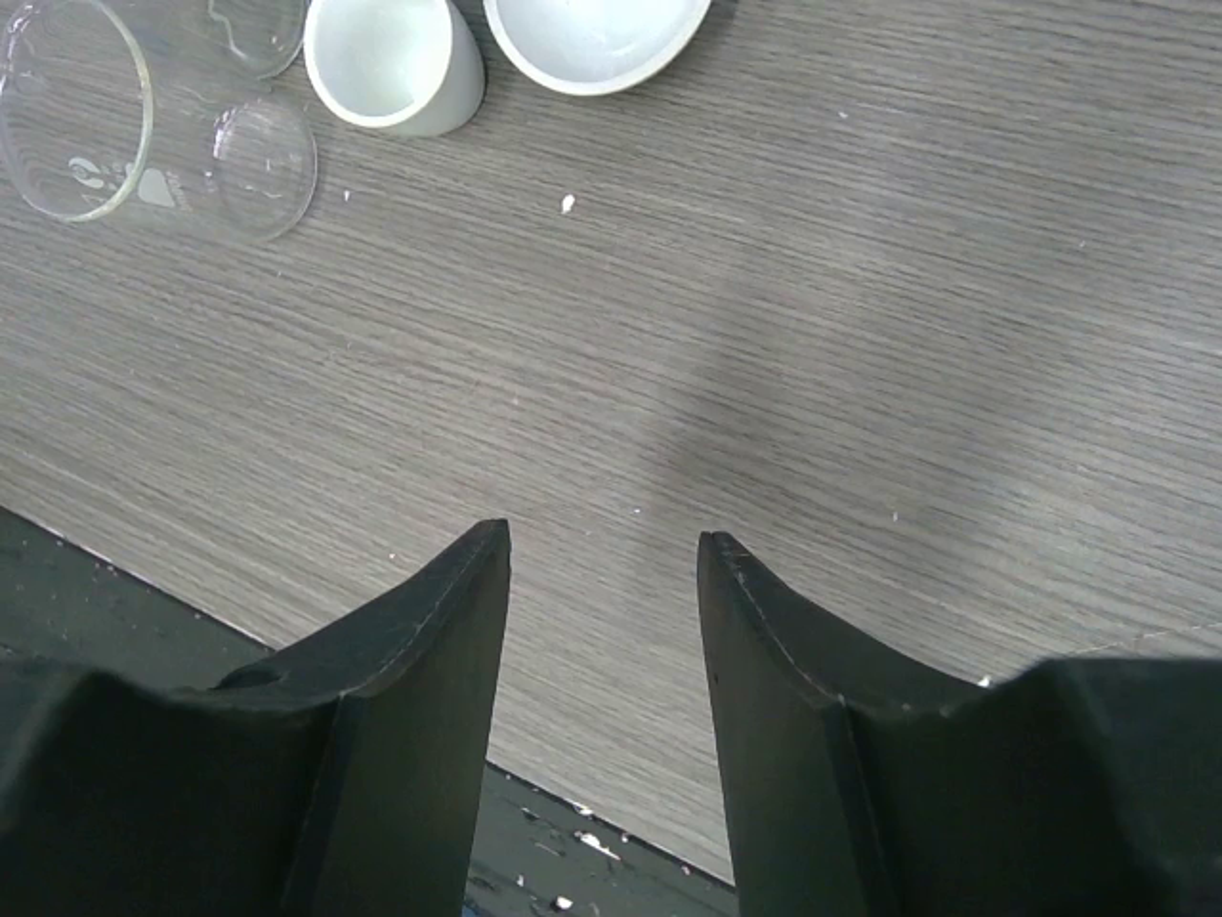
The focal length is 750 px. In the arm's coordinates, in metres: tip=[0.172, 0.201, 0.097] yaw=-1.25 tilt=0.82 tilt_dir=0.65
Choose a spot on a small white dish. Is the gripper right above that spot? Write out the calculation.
Small white dish: pixel (575, 46)
Spot straight below the gripper: (696, 489)
Gap right in the image ≈ -0.032 m
Gap up in the image ≈ 0.126 m
Image right, in the arm's axes = (cos(yaw), sin(yaw)) = (cos(-1.25), sin(-1.25)) = (0.315, -0.949)
Image up, in the arm's axes = (-sin(yaw), cos(yaw)) = (0.949, 0.315)
Move = gap right × image right + gap up × image up = -0.032 × (0.315, -0.949) + 0.126 × (0.949, 0.315) = (0.109, 0.070) m
New position = tip + move = (0.172, 0.201) + (0.109, 0.070) = (0.281, 0.271) m
Distance to move = √(0.109² + 0.070²) = 0.130 m
Lined up (within 0.02 m)? 0.130 ≥ 0.02, so no
